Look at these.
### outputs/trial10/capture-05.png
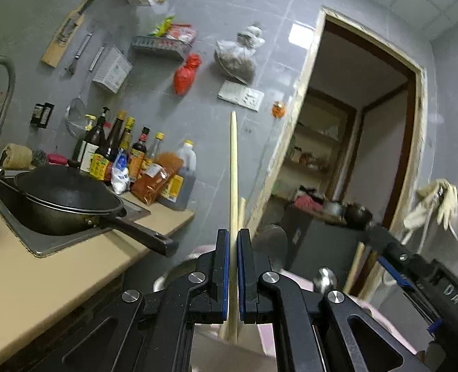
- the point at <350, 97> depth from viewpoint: 185.6 centimetres
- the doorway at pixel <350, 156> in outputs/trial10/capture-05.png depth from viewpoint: 188.8 centimetres
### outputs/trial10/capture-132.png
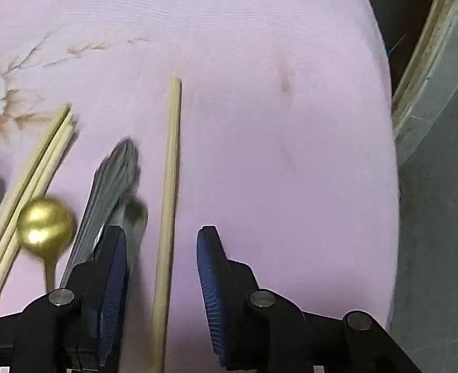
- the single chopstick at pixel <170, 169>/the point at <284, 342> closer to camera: the point at <284, 342>
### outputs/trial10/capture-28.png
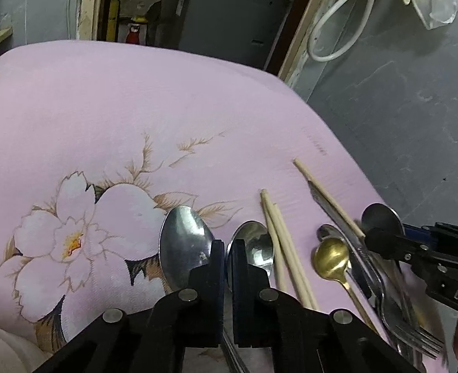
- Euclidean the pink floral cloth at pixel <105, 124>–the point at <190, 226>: 11.6 centimetres
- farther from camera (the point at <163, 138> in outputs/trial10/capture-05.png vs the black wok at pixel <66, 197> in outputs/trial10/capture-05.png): the point at <163, 138> in outputs/trial10/capture-05.png
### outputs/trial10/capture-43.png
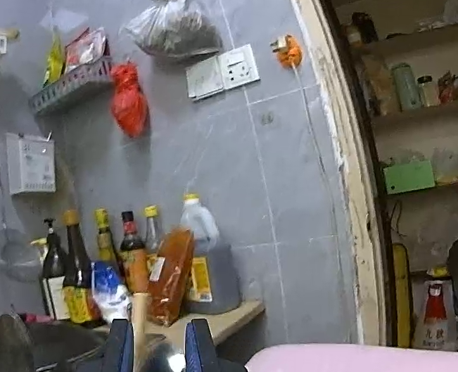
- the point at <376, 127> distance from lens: 194.2 centimetres
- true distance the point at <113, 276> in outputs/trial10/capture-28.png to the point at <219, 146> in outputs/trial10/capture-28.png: 13.2 centimetres
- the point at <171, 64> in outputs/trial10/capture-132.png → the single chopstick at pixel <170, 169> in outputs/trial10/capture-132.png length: 7.6 centimetres
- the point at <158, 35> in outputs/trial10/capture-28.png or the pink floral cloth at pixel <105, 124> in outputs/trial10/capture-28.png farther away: the point at <158, 35> in outputs/trial10/capture-28.png
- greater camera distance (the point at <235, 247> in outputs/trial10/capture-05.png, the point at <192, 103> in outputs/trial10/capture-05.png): the point at <192, 103> in outputs/trial10/capture-05.png
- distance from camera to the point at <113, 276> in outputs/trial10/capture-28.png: 10.9 centimetres
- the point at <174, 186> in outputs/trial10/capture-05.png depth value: 72.9 centimetres
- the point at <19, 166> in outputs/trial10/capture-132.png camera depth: 14.9 centimetres
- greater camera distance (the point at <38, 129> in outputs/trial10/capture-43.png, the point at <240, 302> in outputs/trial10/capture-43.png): the point at <38, 129> in outputs/trial10/capture-43.png
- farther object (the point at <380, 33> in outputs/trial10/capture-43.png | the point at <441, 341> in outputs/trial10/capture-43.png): the point at <380, 33> in outputs/trial10/capture-43.png
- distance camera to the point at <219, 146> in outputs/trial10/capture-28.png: 20.0 centimetres
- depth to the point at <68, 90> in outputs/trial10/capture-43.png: 92.7 centimetres
